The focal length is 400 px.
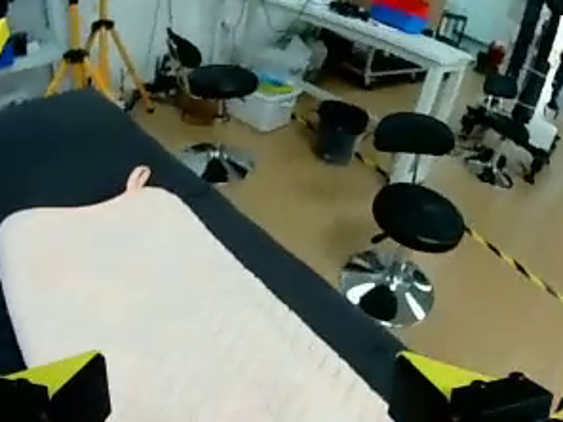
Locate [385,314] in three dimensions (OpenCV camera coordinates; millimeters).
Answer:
(361, 354, 1321)

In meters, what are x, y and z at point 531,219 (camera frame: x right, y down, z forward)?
(1.428, 0.036, 1.966)

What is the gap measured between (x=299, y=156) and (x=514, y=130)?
139.2cm

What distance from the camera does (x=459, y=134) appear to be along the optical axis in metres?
2.594

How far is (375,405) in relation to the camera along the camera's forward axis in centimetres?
29.4

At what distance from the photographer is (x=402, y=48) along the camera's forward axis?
60.90 inches

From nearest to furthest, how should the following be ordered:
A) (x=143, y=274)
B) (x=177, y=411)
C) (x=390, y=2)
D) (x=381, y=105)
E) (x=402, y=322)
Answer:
1. (x=177, y=411)
2. (x=143, y=274)
3. (x=402, y=322)
4. (x=390, y=2)
5. (x=381, y=105)

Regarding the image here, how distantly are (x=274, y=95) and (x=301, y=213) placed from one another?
2.600 ft

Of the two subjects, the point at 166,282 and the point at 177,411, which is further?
the point at 166,282

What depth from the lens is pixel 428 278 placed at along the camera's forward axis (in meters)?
1.523

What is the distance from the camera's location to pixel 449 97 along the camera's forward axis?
5.807ft

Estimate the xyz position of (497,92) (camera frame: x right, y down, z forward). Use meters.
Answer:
(1.326, -0.730, 2.125)

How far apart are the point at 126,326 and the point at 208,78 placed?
1498 mm

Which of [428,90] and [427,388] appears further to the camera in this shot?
[428,90]

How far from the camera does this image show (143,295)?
0.350 m

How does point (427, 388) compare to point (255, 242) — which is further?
point (255, 242)

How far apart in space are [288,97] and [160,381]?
80.40 inches

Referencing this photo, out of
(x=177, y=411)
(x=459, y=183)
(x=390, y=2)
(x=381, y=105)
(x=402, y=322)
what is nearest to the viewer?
(x=177, y=411)

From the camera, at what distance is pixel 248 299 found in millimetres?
368

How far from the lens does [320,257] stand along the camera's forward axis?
5.009 ft

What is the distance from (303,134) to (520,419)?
90.35 inches

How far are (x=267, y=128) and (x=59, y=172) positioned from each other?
1.764m

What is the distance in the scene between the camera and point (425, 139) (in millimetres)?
1230
